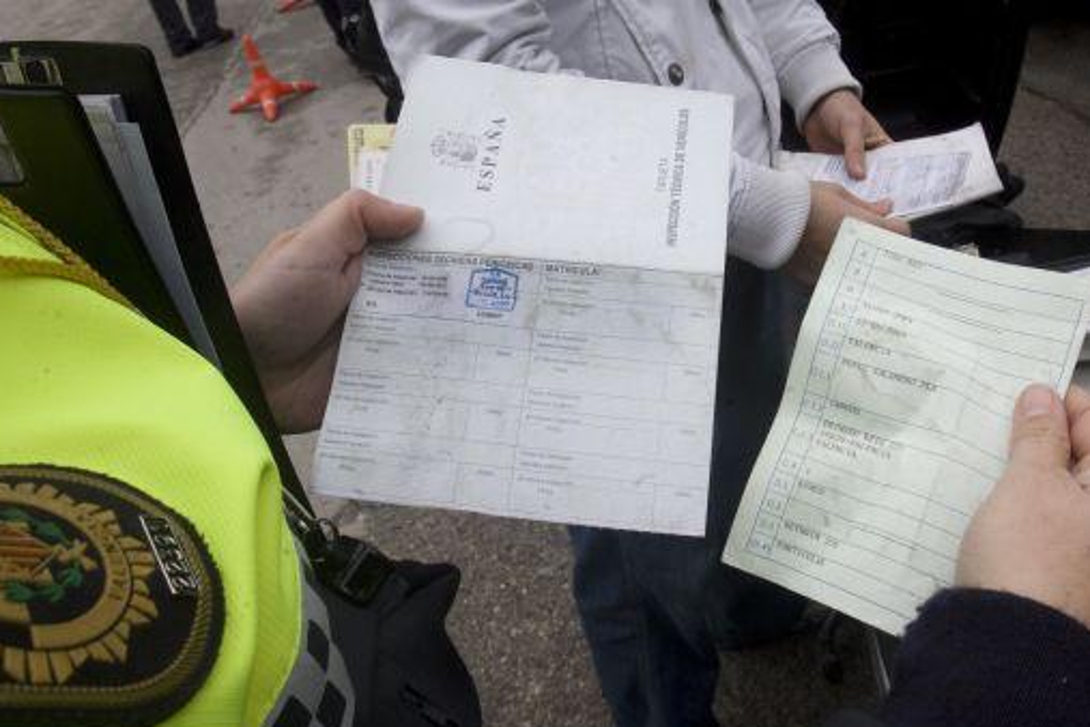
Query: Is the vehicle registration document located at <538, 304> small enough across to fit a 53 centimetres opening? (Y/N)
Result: Y
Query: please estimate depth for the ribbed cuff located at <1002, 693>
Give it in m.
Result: The camera is 0.500 metres from the ribbed cuff located at <1002, 693>.
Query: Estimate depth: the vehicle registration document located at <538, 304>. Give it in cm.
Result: 65.5 centimetres from the camera.
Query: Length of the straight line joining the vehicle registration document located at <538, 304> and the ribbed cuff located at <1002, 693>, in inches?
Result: Somewhere around 14.0 inches.
